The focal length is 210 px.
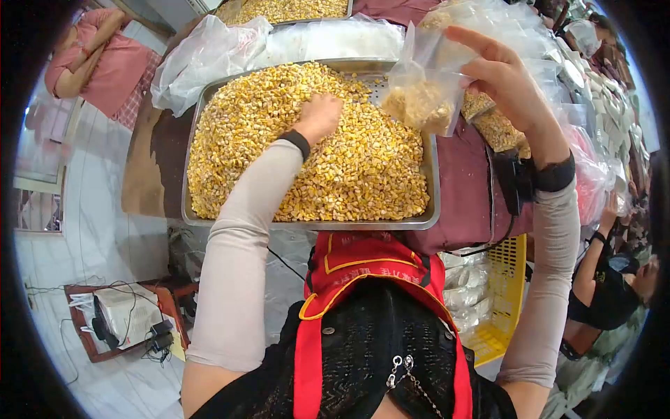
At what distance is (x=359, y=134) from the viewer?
0.421 meters

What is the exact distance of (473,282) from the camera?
0.876 meters

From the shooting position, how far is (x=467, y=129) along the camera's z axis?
0.429 metres

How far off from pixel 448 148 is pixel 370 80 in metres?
0.245

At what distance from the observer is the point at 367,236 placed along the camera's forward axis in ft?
1.560

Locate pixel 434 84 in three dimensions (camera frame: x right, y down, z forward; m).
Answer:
(0.142, -0.183, 0.262)

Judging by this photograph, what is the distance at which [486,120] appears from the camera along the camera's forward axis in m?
0.382

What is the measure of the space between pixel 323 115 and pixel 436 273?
1.299 feet

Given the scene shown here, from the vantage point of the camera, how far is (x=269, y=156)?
25.9 cm

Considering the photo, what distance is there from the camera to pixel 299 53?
443 millimetres

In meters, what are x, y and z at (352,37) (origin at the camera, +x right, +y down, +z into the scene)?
(0.033, -0.445, 0.435)

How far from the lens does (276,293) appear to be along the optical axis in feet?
3.610

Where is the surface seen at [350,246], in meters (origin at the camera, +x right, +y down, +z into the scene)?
(0.023, 0.090, 0.476)

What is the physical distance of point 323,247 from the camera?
507mm

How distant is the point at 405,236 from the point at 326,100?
0.326 meters
